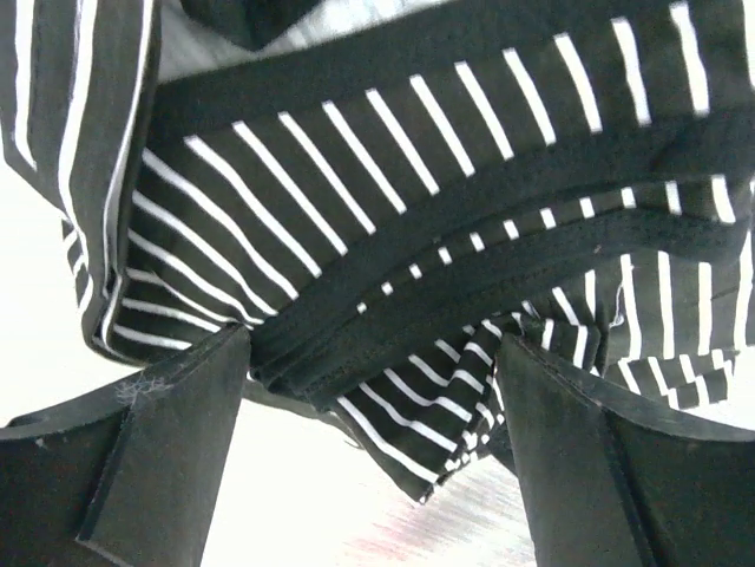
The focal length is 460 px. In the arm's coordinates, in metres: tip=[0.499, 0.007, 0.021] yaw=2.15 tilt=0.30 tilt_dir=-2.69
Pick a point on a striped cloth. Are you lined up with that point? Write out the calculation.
Striped cloth: pixel (242, 209)
Spot straight below the gripper: (370, 338)
Offset right in the picture: about -0.035 m
Offset up in the picture: about 0.045 m
Picture right, in the arm's axes = (cos(yaw), sin(yaw)) = (cos(2.15), sin(2.15)) = (-0.547, 0.837)
Picture up, in the arm's axes = (-sin(yaw), cos(yaw)) = (-0.837, -0.547)
Move = offset right * picture right + offset up * picture up = -0.035 * (-0.547, 0.837) + 0.045 * (-0.837, -0.547) = (-0.019, -0.054) m
Goal = tip + move = (0.499, 0.007) + (-0.019, -0.054) = (0.480, -0.047) m
Length of the move = sqrt((-0.019)^2 + (-0.054)^2) = 0.057 m
Lined up (within 0.02 m)? 0.057 >= 0.02, so no
